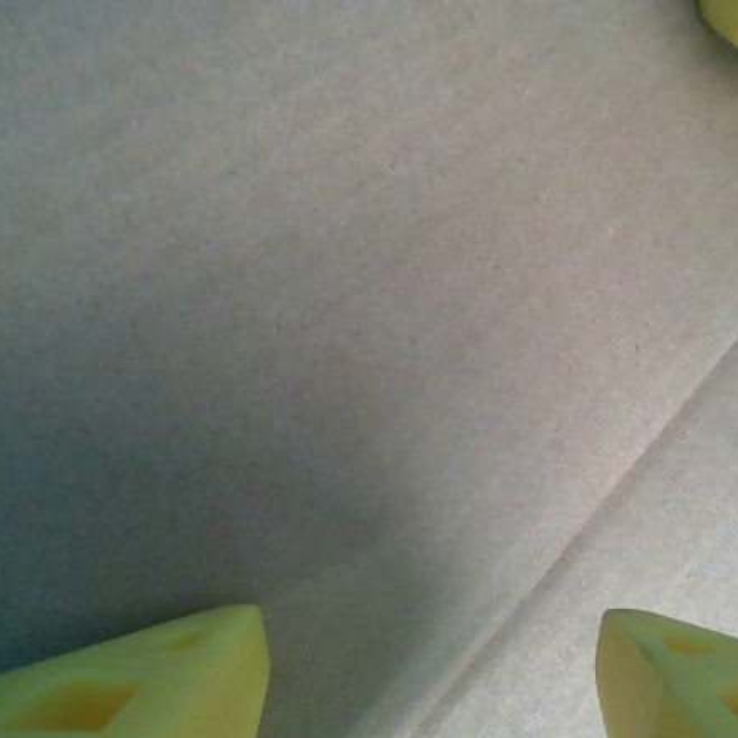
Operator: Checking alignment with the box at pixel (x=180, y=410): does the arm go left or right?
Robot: left
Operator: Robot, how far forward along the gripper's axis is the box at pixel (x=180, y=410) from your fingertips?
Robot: 0.015 meters
